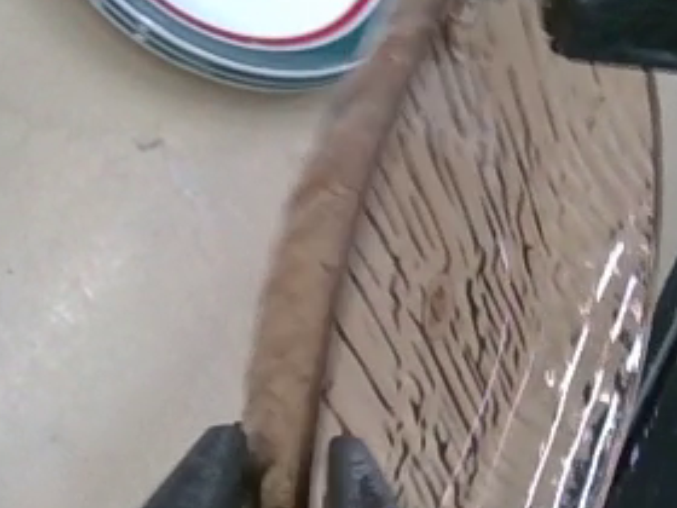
Measured from the camera, the spot at (88, 489) is three hundred ninety-nine millimetres away.
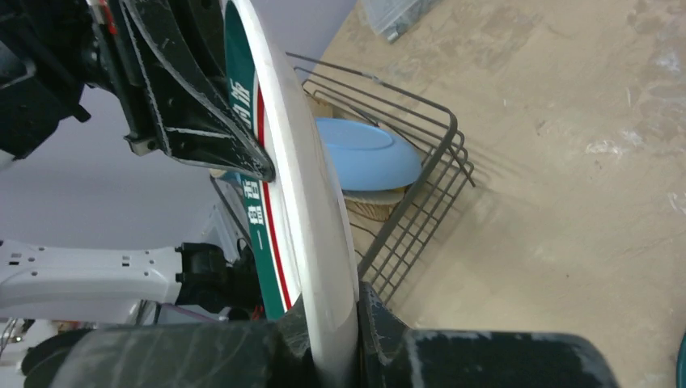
Measured from the camera, the spot at (417, 128) is four hundred seventy-nine millimetres away.
